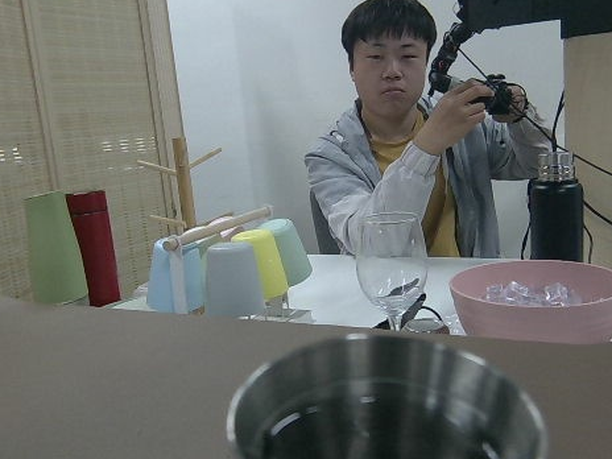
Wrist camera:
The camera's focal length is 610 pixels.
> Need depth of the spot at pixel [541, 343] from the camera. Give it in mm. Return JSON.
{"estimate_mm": 507}
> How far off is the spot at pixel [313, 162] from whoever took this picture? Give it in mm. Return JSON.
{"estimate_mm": 1436}
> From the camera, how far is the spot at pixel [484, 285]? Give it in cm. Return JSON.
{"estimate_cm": 77.5}
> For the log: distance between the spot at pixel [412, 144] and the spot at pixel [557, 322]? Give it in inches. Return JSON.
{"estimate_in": 23.9}
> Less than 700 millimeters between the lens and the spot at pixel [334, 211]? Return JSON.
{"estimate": false}
